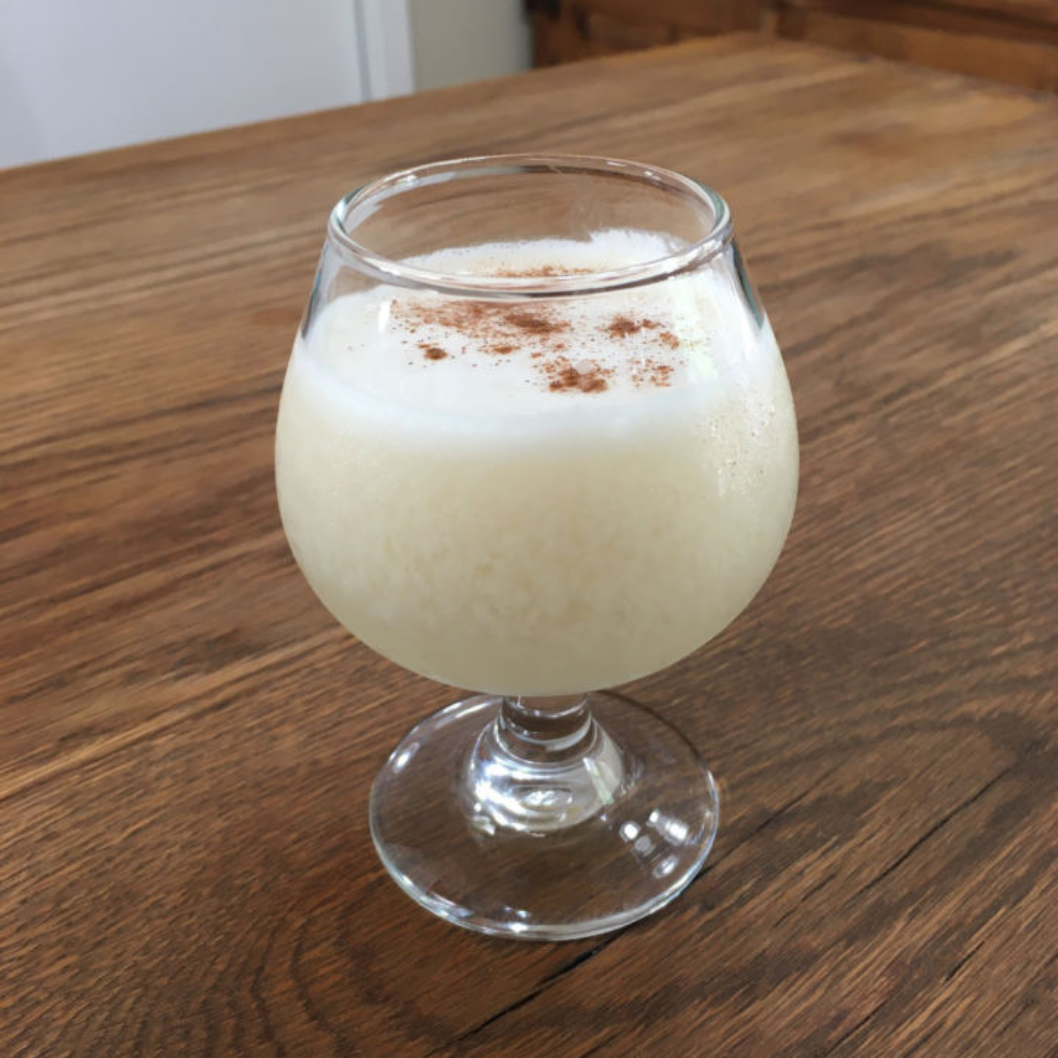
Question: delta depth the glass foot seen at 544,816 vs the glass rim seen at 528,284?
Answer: Measured from the camera, the glass foot seen at 544,816 sits behind the glass rim seen at 528,284 by 6.7 cm.

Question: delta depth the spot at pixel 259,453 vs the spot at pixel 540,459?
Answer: Measured from the camera, the spot at pixel 259,453 sits behind the spot at pixel 540,459 by 13.5 cm.

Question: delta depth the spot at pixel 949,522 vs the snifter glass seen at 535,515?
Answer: Measured from the camera, the spot at pixel 949,522 sits behind the snifter glass seen at 535,515 by 11.3 cm.

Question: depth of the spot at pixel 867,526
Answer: The spot at pixel 867,526 sits 35.2 cm from the camera.

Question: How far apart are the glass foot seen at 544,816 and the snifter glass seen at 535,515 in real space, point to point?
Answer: The real-world distance between the glass foot seen at 544,816 and the snifter glass seen at 535,515 is approximately 7.7 cm.

